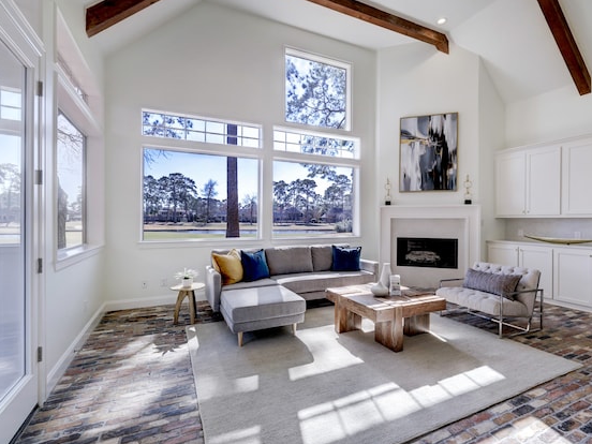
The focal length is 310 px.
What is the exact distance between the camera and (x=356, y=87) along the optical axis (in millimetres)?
6094

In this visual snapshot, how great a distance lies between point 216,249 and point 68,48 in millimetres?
2955

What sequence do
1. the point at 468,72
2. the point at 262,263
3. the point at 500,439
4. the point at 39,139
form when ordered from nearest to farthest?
the point at 500,439, the point at 39,139, the point at 262,263, the point at 468,72

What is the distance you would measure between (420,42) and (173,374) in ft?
21.5

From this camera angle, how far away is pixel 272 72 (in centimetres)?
540

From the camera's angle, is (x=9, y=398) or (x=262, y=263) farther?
(x=262, y=263)

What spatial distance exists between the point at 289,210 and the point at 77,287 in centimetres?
333

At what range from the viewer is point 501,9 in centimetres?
461

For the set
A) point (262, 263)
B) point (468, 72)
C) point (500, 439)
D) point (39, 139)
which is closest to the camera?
point (500, 439)

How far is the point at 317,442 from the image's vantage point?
1.81 meters

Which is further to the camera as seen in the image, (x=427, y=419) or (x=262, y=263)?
(x=262, y=263)

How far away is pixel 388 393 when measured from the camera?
2289 millimetres

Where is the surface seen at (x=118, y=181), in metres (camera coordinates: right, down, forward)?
(-2.49, -0.57, 4.43)

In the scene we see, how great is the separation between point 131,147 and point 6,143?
2.76 meters

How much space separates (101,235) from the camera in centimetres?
422

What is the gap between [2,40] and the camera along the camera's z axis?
69.5 inches

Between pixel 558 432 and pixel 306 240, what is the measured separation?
4.18 meters

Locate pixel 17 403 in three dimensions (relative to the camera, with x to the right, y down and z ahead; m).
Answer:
(-1.67, 1.09, 1.92)

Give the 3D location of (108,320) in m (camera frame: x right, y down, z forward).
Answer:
(-2.34, 1.23, 3.96)

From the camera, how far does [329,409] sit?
2115 mm

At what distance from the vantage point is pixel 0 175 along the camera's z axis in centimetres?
182

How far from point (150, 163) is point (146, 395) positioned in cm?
336
